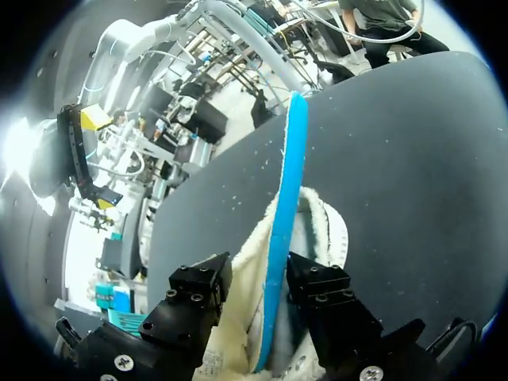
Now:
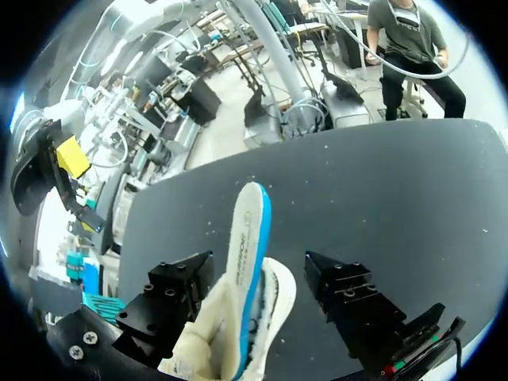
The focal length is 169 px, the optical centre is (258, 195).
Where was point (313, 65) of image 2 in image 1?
[305, 63]
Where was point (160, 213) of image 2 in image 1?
[185, 210]
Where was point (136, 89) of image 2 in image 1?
[142, 120]
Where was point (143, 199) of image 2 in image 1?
[167, 206]
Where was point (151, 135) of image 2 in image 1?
[165, 162]
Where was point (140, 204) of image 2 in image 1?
[164, 212]
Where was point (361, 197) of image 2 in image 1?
[377, 123]
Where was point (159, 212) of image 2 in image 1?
[184, 210]
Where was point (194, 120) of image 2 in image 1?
[206, 140]
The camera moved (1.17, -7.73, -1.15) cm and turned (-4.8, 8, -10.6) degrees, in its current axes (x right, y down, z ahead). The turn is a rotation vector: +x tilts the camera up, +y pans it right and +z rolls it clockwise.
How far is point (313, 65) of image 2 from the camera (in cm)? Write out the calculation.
Same point in image 1: (305, 63)
Lens distortion: too large to triangulate
Estimated depth ≈ 160.7 cm
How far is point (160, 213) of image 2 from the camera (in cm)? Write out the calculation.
Same point in image 1: (185, 210)
Lens distortion: too large to triangulate
Estimated depth ≈ 37.0 cm
